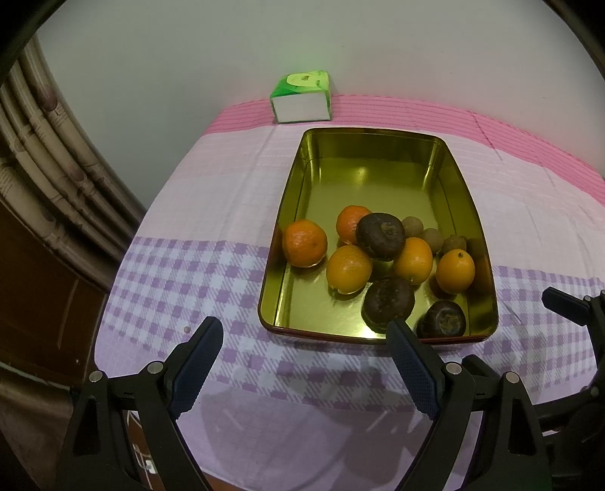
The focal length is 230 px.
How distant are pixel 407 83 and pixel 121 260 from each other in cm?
118.4

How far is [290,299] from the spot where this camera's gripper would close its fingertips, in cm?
6.9

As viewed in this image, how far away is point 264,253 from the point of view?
22.7 cm

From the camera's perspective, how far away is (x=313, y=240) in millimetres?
190

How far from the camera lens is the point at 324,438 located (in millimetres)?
138

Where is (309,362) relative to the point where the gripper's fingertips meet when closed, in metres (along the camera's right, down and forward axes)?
(0.006, 0.050, 0.041)

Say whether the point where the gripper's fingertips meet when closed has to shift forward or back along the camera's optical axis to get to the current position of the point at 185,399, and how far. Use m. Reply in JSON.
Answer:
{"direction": "back", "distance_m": 0.066}

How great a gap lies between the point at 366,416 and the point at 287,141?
0.358 metres

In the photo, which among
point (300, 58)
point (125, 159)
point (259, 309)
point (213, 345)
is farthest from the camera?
point (125, 159)

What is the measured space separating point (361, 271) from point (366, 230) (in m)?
0.031

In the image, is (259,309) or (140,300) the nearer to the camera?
(259,309)

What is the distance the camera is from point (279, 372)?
0.170m

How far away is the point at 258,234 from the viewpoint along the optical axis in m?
0.239

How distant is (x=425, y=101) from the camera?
0.359 meters

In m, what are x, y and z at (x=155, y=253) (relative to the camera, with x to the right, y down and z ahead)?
(-0.187, -0.003, 0.251)

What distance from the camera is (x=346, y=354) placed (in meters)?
0.171

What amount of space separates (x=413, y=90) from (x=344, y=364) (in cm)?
50.4

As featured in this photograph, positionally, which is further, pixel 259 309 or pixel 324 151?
pixel 324 151

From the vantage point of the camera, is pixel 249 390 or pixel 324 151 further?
pixel 324 151

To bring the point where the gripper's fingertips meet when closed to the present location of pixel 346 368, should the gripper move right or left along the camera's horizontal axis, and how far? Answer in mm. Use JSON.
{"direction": "right", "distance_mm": 35}

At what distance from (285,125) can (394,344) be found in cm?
37.7

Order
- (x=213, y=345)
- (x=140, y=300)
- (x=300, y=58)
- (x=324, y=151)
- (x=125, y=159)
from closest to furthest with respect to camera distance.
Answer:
(x=213, y=345) < (x=140, y=300) < (x=324, y=151) < (x=300, y=58) < (x=125, y=159)

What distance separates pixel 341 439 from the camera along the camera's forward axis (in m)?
0.136

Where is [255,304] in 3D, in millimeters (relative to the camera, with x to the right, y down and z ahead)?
(-43, 44, 202)

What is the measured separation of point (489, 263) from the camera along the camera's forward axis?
0.138 metres

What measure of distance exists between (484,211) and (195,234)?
1.154ft

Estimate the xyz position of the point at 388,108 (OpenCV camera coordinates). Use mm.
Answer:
(162, -280, 355)
